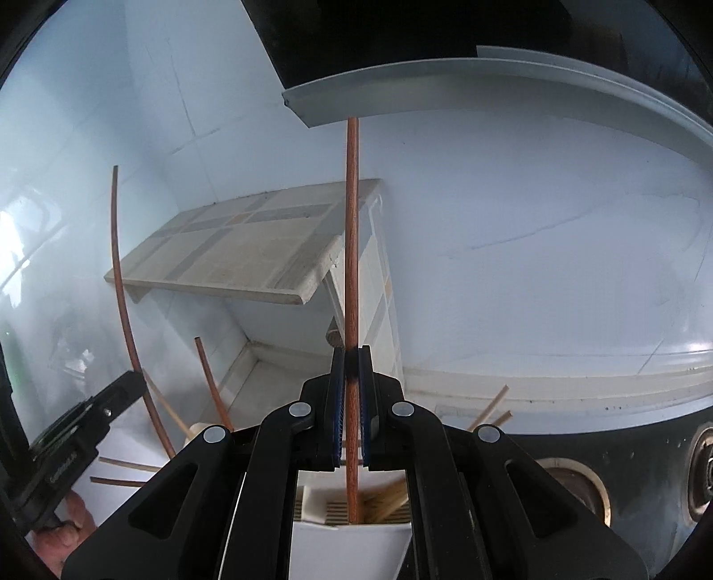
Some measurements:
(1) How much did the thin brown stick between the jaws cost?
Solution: The photo can't tell that.
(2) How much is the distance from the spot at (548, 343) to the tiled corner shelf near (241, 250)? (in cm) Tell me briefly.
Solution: Roughly 33.4 cm in a straight line.
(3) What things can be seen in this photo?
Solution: A black gripper holding a thin brown stick, more sticks, a white container, a tiled shelf, part of a hand and round metal-rimmed fittings on a dark surface.
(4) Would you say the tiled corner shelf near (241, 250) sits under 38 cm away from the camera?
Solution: Yep
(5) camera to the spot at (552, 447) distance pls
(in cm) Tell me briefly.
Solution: It's roughly 25.5 cm from the lens.
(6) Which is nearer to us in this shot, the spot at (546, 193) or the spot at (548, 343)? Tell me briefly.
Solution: Closer: the spot at (546, 193)
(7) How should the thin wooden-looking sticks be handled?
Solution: Grip them gently around the middle and avoid bending them, since thin sticks may snap.
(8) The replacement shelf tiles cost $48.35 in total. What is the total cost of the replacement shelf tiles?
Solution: The replacement shelf tiles cost $48.35 in total.
